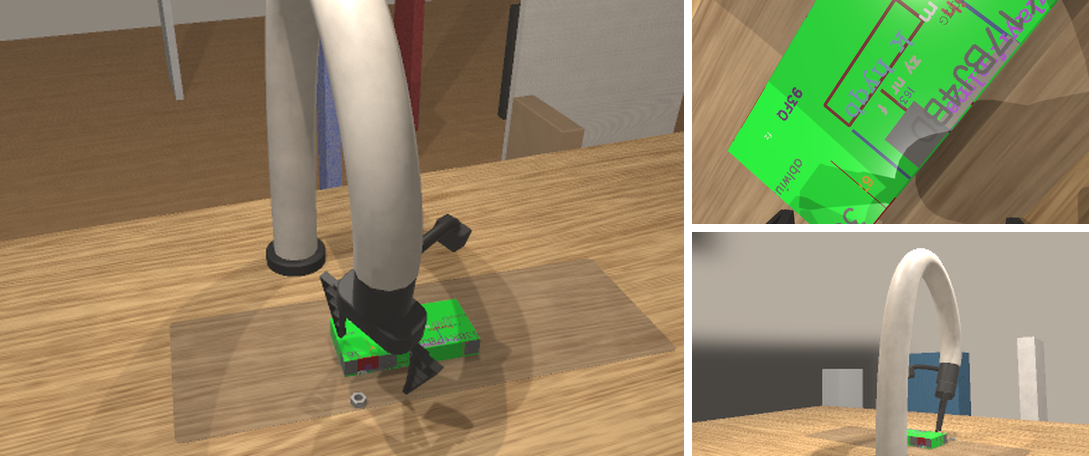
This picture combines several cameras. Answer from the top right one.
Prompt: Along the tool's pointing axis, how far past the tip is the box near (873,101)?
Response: approximately 1.4 cm

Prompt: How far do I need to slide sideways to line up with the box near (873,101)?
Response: 1.2 cm left

